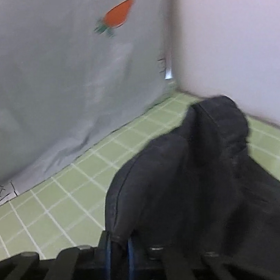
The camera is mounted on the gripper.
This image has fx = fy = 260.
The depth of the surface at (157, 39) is 40.8 centimetres.
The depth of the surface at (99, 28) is 32.2 centimetres.
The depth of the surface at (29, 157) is 35.7 centimetres.
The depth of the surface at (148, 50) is 40.5 centimetres.
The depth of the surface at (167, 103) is 47.5 centimetres.
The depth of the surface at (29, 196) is 34.3 centimetres.
